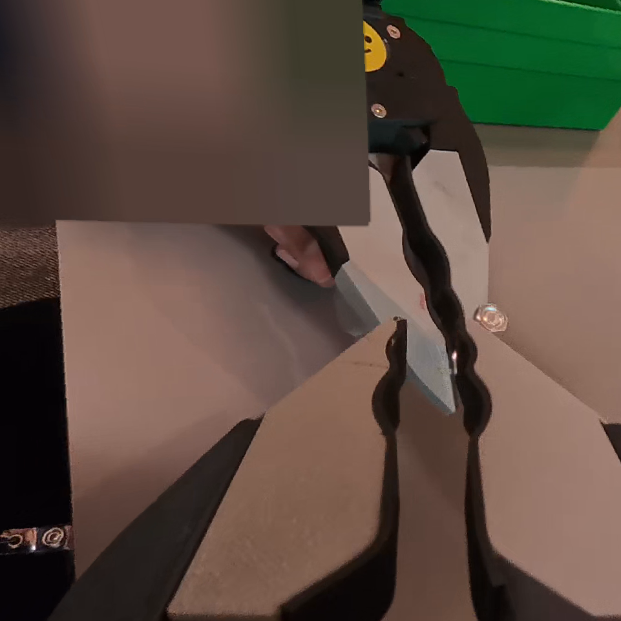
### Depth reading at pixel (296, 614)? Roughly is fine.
Approx. 6 centimeters.

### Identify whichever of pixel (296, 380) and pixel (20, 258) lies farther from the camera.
Pixel (20, 258).

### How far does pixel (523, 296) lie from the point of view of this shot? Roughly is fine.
Approx. 32 centimeters.

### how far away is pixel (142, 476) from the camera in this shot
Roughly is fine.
Approx. 23 centimeters.

